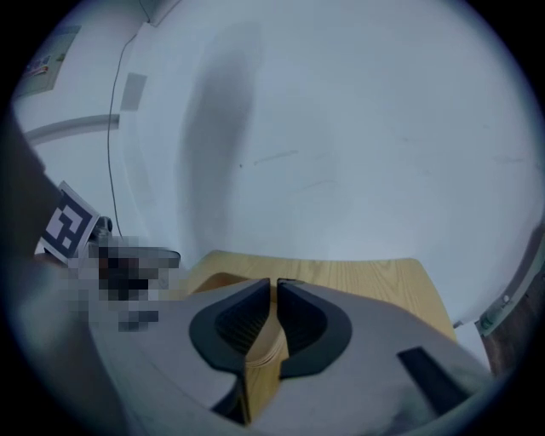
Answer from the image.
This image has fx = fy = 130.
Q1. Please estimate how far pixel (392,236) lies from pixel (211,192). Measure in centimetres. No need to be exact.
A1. Straight line: 44 centimetres.

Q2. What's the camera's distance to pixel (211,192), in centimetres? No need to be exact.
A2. About 34 centimetres.

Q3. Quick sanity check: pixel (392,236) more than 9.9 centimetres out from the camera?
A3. Yes

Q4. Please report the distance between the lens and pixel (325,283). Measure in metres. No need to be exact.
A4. Depth: 0.23 metres.

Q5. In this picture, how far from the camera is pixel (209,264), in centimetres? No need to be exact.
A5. Pixel (209,264) sits about 35 centimetres away.

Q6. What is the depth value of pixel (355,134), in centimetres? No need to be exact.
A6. Its depth is about 17 centimetres.

